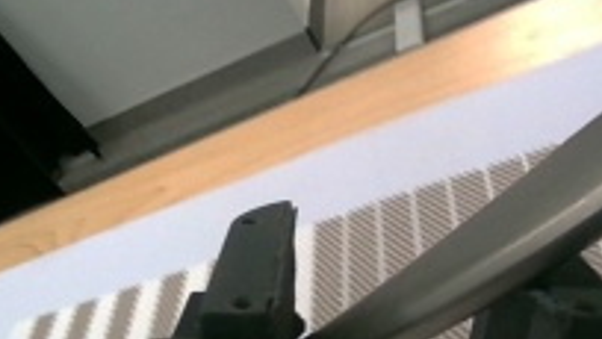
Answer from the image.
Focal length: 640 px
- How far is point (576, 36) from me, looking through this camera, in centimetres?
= 27.2
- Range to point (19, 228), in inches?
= 16.0
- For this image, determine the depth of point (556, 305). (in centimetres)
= 7.4
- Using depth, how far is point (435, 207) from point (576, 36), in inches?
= 4.6
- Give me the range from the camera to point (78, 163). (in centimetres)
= 203.5
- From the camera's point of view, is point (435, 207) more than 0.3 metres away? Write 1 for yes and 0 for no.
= 0
